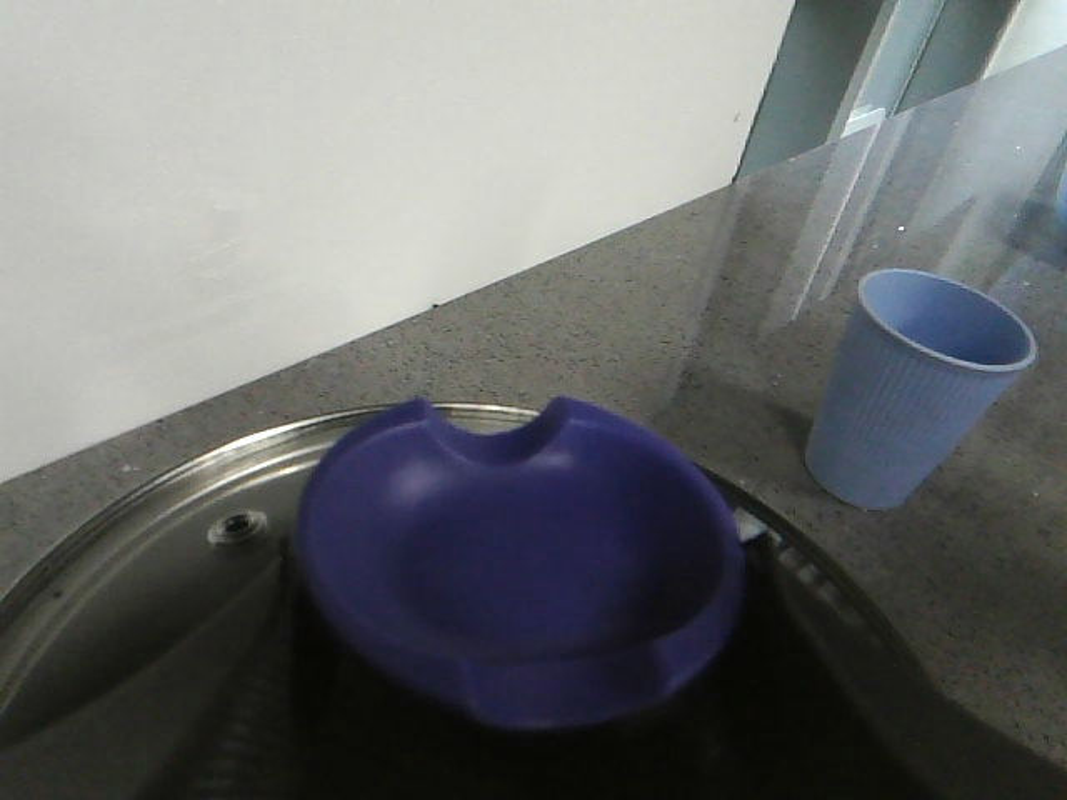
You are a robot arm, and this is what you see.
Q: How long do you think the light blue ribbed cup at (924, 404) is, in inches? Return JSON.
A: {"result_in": 4.6}
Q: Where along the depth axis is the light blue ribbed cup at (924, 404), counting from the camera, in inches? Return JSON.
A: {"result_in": 14.5}
